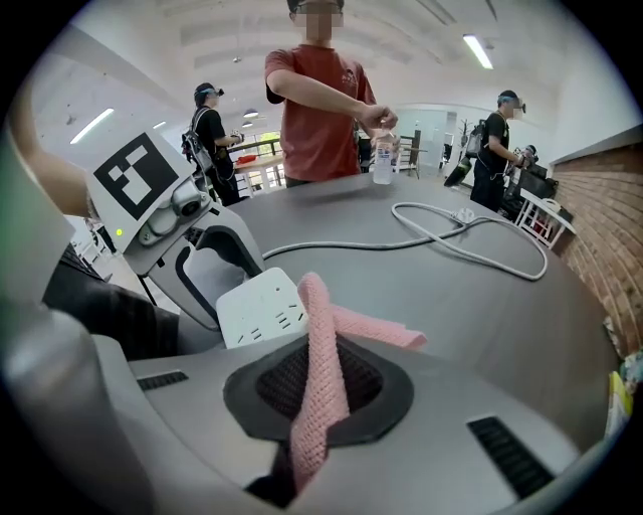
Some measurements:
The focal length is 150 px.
depth to the spot at pixel column 426, row 201: 37.1 cm
the spot at pixel column 437, row 342 depth: 11.8 cm
nearer to lens (the spot at pixel column 386, row 252 / the spot at pixel column 417, row 194): the spot at pixel column 386, row 252
the spot at pixel column 447, row 233 distance to camera: 24.3 cm
